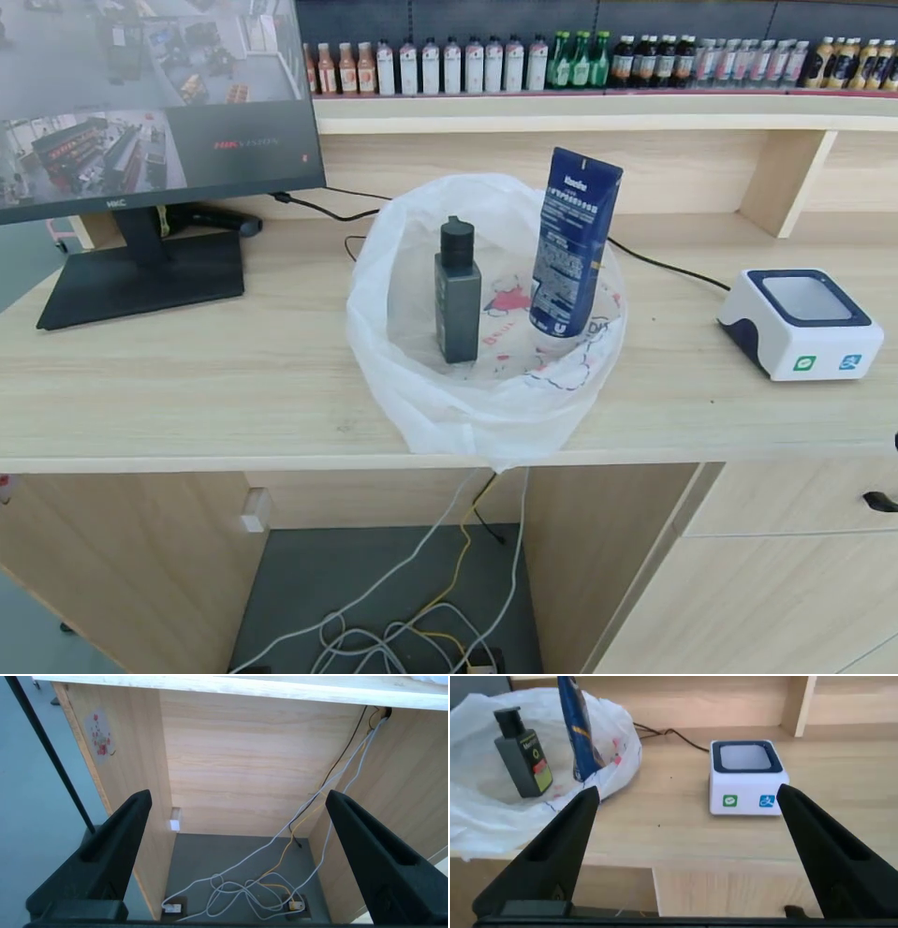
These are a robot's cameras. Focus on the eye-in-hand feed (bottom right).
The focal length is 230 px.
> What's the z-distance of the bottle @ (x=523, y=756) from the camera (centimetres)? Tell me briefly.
Approximately 35.1 cm.
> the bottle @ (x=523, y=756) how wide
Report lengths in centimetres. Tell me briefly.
6.1 cm
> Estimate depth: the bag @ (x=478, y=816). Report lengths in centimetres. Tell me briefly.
About 30.4 cm.
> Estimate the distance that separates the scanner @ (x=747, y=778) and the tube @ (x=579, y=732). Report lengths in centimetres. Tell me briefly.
Looks like 23.3 cm.
